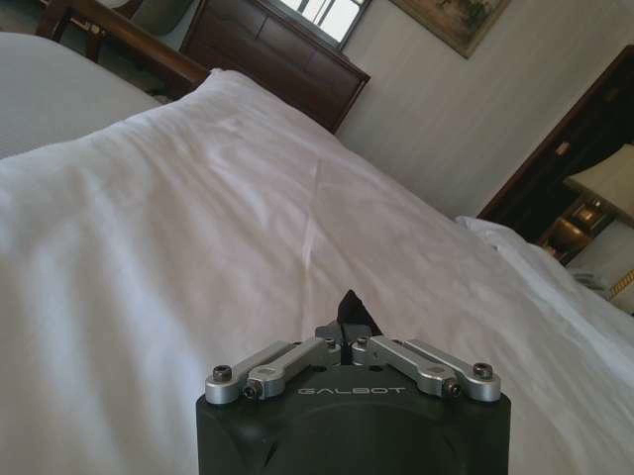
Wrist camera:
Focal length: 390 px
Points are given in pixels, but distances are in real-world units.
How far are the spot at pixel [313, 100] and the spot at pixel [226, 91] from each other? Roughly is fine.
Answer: 1.8 m
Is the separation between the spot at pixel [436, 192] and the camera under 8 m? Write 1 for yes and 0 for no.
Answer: 1
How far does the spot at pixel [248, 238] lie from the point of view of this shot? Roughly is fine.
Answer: 0.4 m
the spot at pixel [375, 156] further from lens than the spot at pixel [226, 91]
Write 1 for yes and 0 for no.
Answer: 1
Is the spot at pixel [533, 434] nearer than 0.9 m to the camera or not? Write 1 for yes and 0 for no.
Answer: 1
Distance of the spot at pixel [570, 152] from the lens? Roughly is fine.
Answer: 3.1 m
